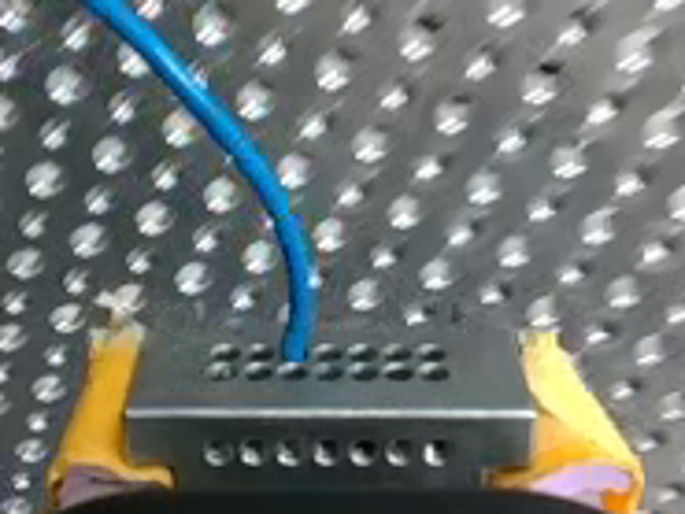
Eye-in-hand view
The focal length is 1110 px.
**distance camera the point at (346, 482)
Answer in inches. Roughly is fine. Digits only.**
4

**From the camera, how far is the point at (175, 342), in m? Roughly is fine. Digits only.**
0.12

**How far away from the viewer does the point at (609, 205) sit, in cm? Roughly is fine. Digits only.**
26

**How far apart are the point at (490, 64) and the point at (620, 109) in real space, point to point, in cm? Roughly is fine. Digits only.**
3

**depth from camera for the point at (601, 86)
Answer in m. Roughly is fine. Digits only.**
0.24

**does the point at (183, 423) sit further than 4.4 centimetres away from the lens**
yes

